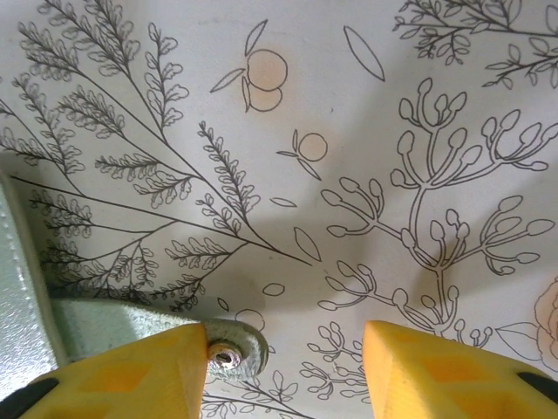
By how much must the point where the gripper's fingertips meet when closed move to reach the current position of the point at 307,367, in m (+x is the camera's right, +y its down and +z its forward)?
(0.007, 0.014, 0.012)

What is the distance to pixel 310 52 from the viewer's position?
75 mm

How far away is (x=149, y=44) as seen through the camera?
0.256ft

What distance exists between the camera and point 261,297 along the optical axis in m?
0.098

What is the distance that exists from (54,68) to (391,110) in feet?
0.267

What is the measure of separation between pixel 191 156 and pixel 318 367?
73mm

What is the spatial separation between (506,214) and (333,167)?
4.4cm

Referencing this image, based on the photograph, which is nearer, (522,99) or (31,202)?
(522,99)

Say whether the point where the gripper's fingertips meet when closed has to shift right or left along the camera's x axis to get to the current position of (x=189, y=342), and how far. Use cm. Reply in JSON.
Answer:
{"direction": "left", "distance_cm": 2.3}

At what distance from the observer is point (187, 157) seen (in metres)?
0.086

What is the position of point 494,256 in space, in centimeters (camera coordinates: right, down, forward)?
(5.4, 1.2, 8.6)

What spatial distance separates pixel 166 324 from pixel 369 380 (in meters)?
0.061

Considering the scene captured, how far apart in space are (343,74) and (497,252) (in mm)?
59

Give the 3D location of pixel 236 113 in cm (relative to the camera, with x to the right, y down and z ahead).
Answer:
(-1.1, -2.3, 8.1)

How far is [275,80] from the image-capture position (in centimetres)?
7.7

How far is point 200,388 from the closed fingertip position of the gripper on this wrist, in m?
0.025

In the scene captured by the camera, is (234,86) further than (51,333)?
No

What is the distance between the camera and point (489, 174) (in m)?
0.079

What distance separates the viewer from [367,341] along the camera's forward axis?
90 mm

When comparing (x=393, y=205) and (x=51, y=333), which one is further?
(x=51, y=333)

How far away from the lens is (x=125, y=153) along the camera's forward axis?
0.088 meters

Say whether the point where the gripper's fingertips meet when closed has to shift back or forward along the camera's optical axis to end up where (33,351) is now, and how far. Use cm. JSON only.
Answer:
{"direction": "forward", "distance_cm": 1.7}

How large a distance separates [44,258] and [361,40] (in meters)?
0.108

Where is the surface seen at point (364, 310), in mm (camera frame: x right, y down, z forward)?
(23, 28, 96)

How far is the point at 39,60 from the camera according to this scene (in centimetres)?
8.2
